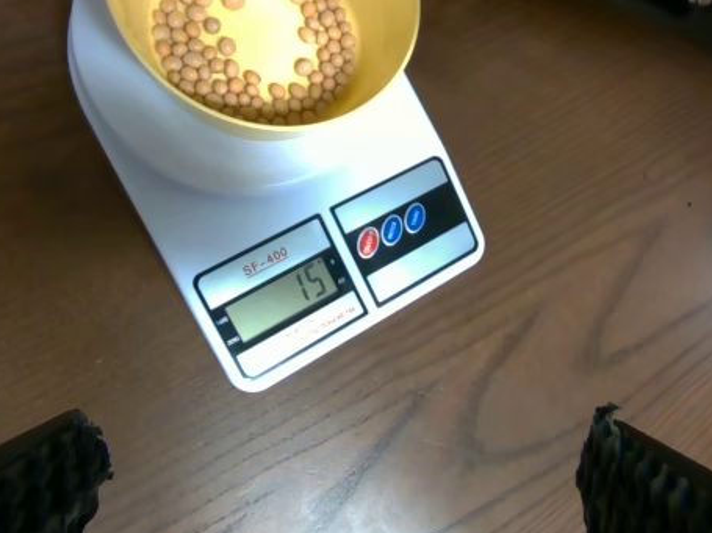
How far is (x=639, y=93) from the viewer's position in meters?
0.343

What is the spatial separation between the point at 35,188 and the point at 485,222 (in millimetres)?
233

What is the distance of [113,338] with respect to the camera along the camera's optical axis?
232 millimetres

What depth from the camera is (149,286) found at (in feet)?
0.785

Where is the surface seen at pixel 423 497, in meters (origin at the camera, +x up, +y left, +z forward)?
(-0.121, -0.035, 0.266)

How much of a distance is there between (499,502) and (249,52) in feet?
0.861

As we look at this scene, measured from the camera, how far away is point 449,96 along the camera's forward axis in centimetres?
30.0

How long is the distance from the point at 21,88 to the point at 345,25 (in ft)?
0.507

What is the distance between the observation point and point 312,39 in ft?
0.756

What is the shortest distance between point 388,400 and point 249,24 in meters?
0.194

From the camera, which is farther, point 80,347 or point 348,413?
point 348,413

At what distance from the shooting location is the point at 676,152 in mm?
346

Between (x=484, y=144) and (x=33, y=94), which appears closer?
(x=33, y=94)

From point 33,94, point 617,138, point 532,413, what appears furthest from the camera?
point 617,138

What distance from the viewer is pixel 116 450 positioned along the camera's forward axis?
22.7cm

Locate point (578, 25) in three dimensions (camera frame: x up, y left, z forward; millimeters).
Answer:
(159, -146, 335)

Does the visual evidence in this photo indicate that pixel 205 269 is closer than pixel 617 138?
Yes

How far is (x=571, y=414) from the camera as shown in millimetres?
298

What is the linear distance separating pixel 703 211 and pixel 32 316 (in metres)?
0.405

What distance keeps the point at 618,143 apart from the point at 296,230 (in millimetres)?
228

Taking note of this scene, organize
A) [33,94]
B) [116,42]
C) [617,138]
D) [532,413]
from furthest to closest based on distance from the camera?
[617,138] → [532,413] → [33,94] → [116,42]

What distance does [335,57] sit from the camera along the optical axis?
232 millimetres

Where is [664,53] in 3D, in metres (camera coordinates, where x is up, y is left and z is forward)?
(0.148, -0.214, 0.354)
